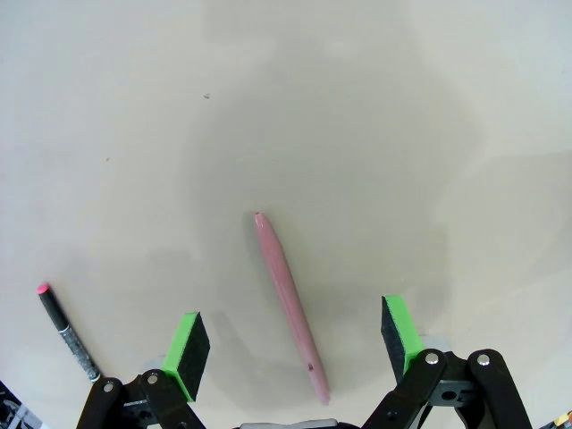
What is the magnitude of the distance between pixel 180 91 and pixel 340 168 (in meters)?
0.075

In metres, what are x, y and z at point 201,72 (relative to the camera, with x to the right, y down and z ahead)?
(-0.036, -0.061, 0.120)

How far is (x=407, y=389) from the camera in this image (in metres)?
0.082

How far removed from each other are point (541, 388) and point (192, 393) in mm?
317

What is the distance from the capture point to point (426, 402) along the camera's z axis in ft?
0.253

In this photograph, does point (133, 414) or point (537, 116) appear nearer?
point (133, 414)

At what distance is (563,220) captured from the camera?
14.0 centimetres

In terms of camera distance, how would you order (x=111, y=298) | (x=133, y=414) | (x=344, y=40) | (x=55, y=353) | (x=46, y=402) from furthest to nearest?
(x=46, y=402) > (x=55, y=353) > (x=111, y=298) > (x=344, y=40) > (x=133, y=414)

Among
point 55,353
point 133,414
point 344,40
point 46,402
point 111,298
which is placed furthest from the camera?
point 46,402

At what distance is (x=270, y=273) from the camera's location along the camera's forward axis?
6.29 inches

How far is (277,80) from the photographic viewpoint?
0.121 metres

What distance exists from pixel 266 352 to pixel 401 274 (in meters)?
0.092

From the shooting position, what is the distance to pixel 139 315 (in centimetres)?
17.8

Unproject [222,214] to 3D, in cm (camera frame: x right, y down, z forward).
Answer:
(-3.0, -0.4, 14.7)

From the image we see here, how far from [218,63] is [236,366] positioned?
17.4 centimetres

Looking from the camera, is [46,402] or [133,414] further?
[46,402]

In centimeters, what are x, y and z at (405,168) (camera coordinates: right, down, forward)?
(5.1, -2.4, 13.4)

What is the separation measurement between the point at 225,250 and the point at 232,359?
81 millimetres

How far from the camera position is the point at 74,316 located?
185mm

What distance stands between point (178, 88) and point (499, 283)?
0.642 ft

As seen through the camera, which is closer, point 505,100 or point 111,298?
point 505,100

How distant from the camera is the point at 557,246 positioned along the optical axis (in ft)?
0.483

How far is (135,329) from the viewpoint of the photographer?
0.606 ft
